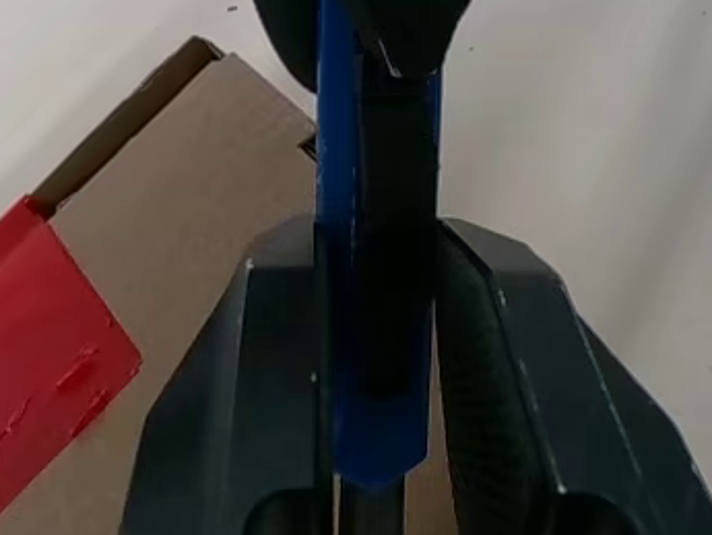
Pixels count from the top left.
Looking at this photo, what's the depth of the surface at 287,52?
0.104 m

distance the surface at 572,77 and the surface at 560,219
0.039 m

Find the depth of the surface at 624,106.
0.192 m

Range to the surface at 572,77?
0.199 m

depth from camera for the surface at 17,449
0.133 m

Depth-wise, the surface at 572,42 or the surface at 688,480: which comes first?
the surface at 688,480

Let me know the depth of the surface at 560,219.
0.187 m

